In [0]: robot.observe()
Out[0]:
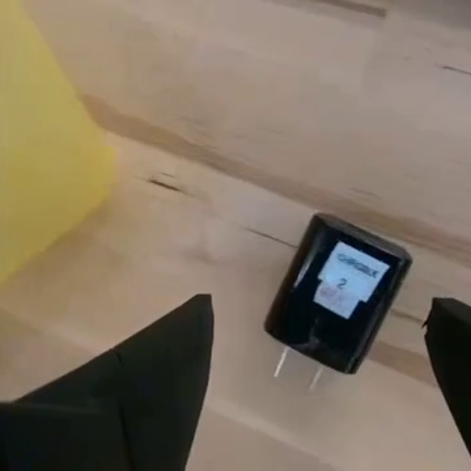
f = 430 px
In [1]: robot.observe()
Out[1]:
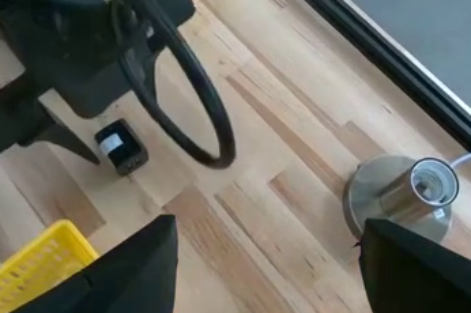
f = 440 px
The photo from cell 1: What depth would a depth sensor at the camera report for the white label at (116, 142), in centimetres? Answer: It's 37.8 cm away.
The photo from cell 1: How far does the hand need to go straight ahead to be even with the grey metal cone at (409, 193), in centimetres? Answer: Close to 23.2 cm.
